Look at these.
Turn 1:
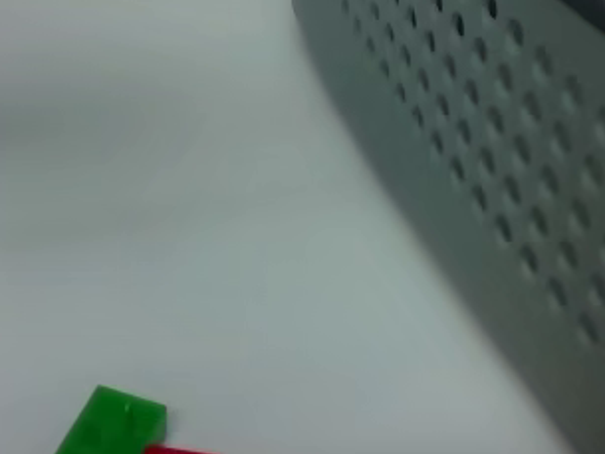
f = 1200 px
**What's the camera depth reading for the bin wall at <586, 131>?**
21.9 cm

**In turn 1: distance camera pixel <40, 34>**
37.7 cm

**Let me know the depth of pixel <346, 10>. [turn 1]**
32.0 cm

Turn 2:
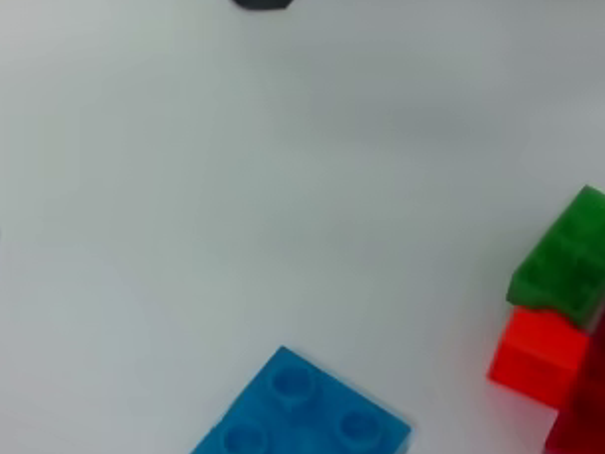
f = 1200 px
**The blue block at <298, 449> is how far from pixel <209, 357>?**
3.2 cm

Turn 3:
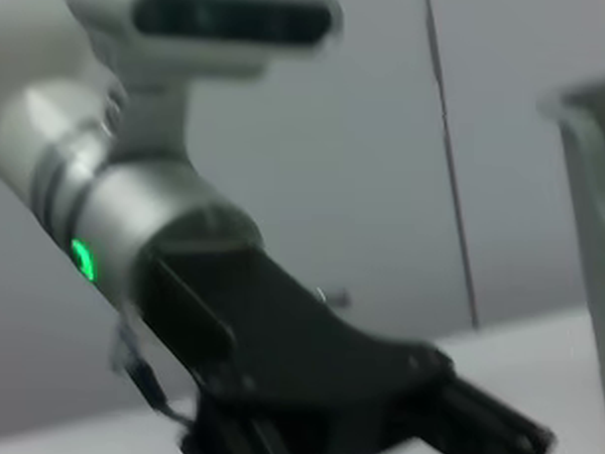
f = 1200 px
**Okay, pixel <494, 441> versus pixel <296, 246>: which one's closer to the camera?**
pixel <494, 441>

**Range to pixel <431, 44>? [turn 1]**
27.3 cm

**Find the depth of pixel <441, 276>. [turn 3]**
89.6 cm

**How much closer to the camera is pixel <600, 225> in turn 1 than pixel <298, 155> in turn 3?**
65.3 cm

